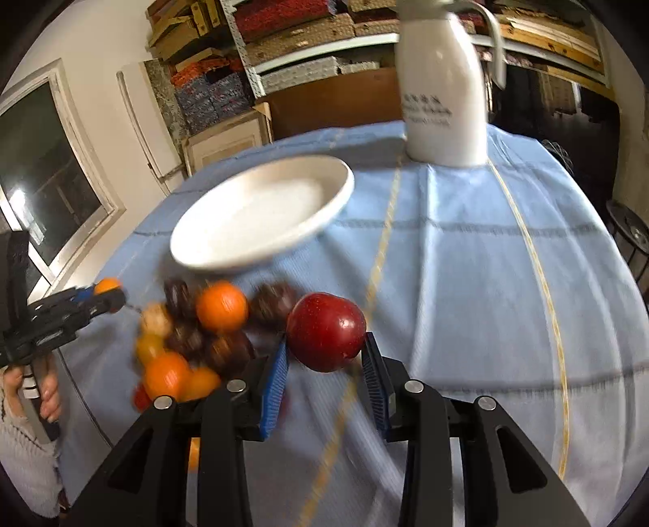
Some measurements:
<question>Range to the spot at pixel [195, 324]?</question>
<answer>20.1 cm.</answer>
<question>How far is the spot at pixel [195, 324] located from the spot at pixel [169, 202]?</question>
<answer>50.8 cm.</answer>
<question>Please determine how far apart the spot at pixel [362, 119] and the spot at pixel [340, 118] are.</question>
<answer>10.0 cm.</answer>
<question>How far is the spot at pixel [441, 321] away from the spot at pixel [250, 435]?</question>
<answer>14.8 cm.</answer>
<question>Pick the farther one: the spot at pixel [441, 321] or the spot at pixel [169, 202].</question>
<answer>The spot at pixel [169, 202].</answer>
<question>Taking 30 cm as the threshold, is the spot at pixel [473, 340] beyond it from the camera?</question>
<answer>No.</answer>
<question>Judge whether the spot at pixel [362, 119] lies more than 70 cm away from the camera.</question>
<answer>Yes.</answer>
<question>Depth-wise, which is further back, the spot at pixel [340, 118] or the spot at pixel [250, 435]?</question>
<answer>The spot at pixel [340, 118].</answer>
